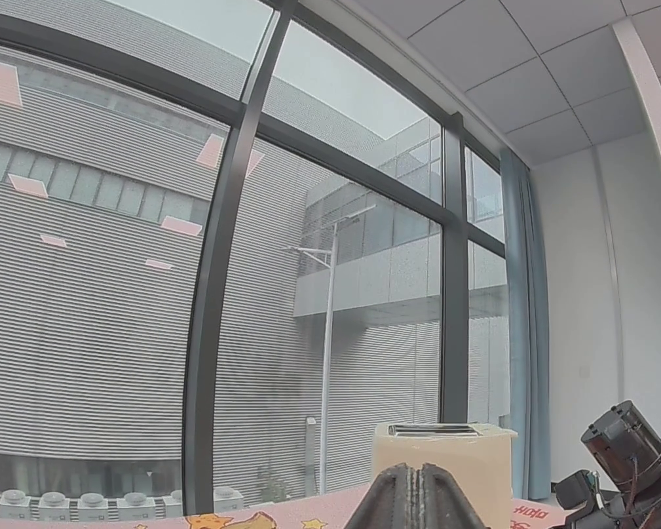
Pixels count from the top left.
- What's the z-distance of the spot at pixel (137, 57) from the camera? [m] No need to be exact.
- 1.2 m
- Between the spot at pixel (384, 112) and the spot at pixel (483, 184), which is further from where the shot was taken?
- The spot at pixel (483, 184)
- camera distance: the spot at pixel (181, 443) less than the spot at pixel (528, 15)? Yes or no?
- Yes
